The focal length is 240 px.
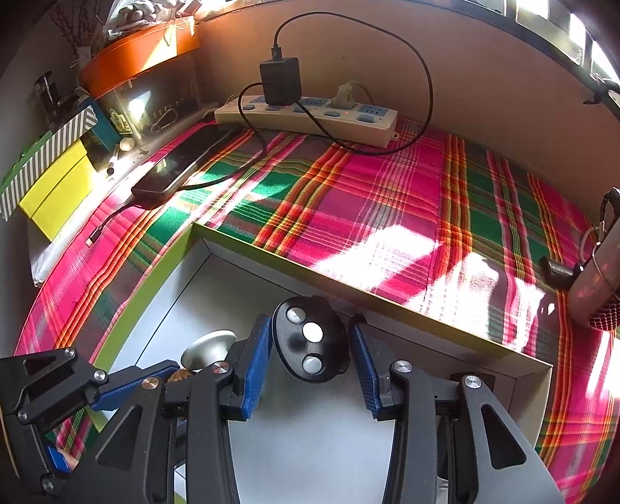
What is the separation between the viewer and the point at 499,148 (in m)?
0.254

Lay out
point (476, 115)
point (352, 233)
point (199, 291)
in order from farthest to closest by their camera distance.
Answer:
point (476, 115) > point (352, 233) > point (199, 291)

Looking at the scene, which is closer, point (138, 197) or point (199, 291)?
point (199, 291)

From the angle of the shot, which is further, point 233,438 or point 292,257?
point 292,257

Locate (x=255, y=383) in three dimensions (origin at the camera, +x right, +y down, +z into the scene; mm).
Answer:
(-20, 47, 76)

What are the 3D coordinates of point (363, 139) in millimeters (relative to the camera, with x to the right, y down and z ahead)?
(60, -127, 244)

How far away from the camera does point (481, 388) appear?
0.057 metres

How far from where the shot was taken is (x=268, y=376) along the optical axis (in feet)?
0.390

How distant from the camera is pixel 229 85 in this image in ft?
1.230

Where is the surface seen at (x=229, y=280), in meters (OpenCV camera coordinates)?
(-0.054, 0.019, 0.155)

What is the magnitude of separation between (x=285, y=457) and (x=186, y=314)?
10.9cm

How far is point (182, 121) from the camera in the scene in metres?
0.369

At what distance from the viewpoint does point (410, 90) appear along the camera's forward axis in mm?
267

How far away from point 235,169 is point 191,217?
7.4 centimetres

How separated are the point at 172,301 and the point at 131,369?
59 millimetres

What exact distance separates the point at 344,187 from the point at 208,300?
0.144 m

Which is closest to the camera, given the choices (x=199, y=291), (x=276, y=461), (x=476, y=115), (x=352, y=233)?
(x=276, y=461)

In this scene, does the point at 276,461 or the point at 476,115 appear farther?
the point at 476,115

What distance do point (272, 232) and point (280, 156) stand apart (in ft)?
0.360

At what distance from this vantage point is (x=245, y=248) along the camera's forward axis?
133 millimetres

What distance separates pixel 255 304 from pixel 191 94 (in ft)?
1.520

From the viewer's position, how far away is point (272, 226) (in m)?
0.182

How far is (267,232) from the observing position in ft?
0.586
